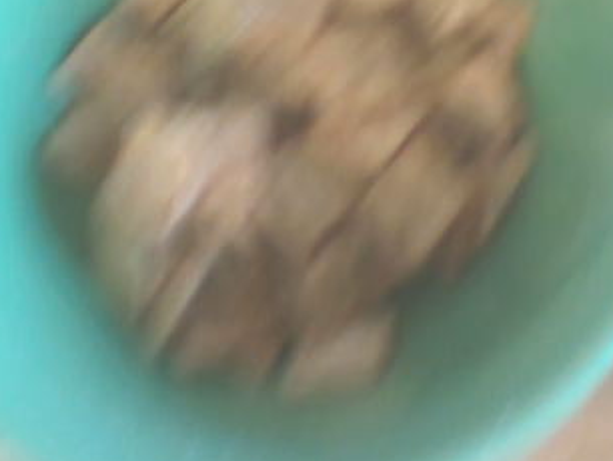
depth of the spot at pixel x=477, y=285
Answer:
25.4 cm.
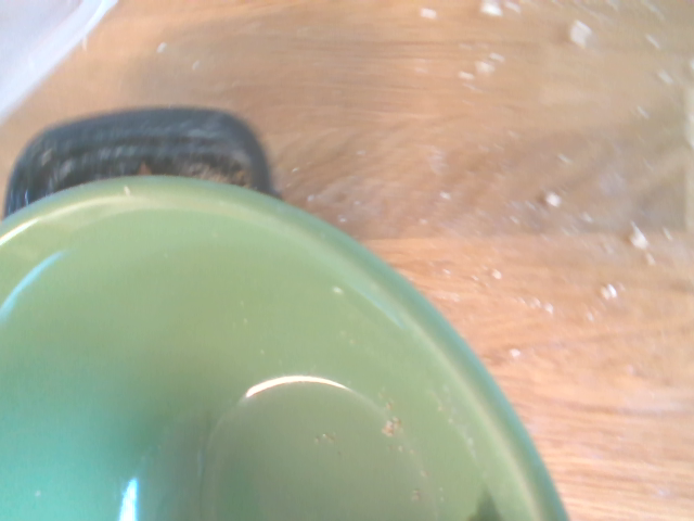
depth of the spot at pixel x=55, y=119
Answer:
33.8 cm.
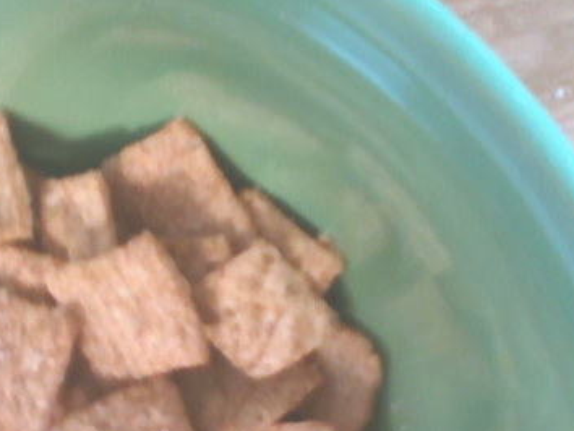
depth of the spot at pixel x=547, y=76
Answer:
15.8 cm.
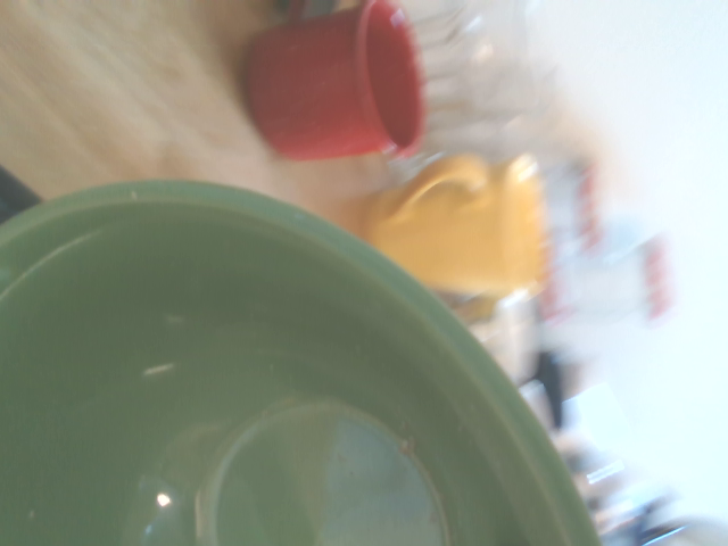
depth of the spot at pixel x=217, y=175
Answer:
35.2 cm.
